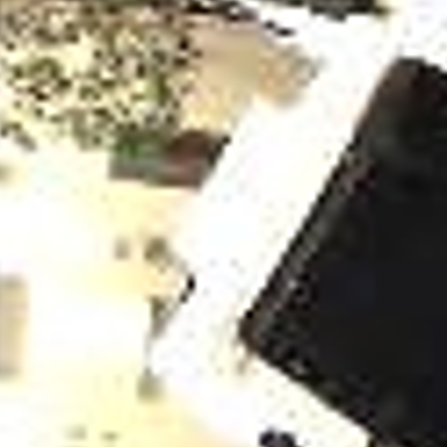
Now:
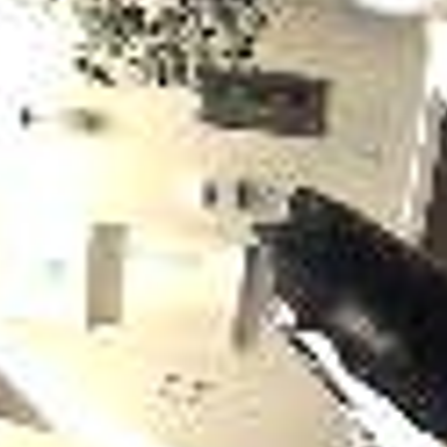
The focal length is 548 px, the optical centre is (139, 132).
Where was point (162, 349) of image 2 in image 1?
[66, 403]
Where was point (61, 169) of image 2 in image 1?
out of view
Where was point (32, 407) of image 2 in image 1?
out of view
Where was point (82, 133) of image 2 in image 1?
out of view
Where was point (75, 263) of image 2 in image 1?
out of view
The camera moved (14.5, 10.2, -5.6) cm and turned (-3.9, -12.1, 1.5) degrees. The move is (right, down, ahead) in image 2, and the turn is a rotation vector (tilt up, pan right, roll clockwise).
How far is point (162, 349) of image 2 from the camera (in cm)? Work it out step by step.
Match in image 1: (66, 403)
Lens distortion: too large to triangulate
Depth by eye: about 357.7 cm
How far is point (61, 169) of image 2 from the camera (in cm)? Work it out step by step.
Match in image 1: out of view, so can't triangulate
Depth by eye: about 340.1 cm
